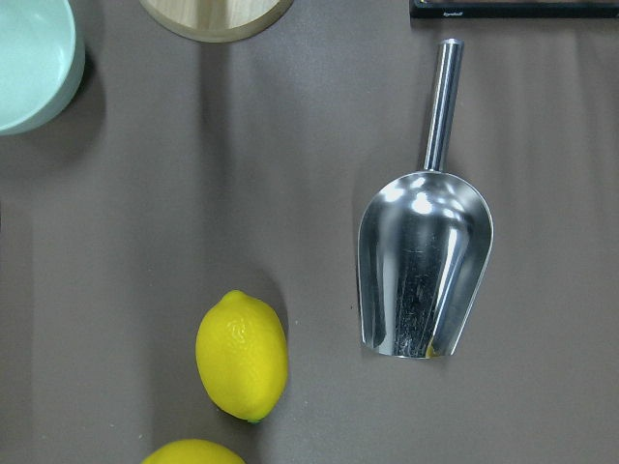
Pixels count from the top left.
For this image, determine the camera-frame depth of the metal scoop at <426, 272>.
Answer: In camera coordinates, the metal scoop at <426, 272> has a depth of 33.3 cm.
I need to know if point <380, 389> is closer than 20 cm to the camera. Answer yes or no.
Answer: No
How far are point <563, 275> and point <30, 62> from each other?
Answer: The vector from point <563, 275> to point <30, 62> has a length of 46.6 cm.
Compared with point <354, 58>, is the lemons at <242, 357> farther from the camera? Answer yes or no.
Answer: No
